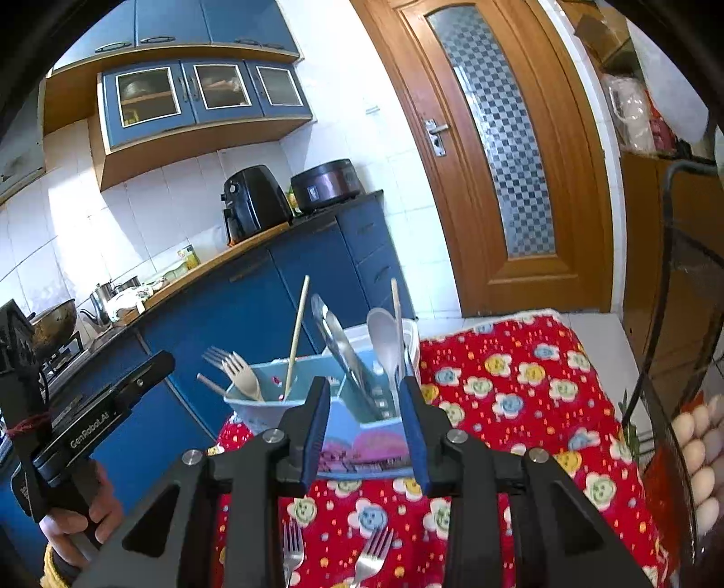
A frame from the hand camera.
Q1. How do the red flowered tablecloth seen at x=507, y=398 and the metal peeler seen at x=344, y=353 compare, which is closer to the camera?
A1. the metal peeler

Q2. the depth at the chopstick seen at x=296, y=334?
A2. ~28.1cm

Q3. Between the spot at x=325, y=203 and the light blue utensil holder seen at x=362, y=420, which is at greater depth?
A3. the spot at x=325, y=203

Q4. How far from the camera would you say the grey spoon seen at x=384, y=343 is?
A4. ~23.7cm

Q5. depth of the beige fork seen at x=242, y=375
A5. ~28.5cm

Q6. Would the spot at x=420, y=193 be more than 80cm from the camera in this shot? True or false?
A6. true

